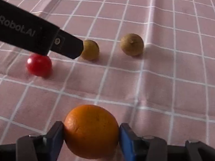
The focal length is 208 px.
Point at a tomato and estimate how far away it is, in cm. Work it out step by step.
Location: (39, 65)
Endpoints: (26, 63), (52, 68)
Span in the image = sqrt((52 - 26)^2 + (68 - 63)^2) = 26 px
Actual span ≈ 3.0 cm
Distance = focal length * actual span / span in the image = 208 * 3.0 / 26 = 24.0 cm
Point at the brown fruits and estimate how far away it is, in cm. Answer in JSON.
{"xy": [90, 50], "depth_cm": 23.3}
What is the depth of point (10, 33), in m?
0.10
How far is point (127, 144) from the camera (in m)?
0.11
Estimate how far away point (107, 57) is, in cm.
24.7
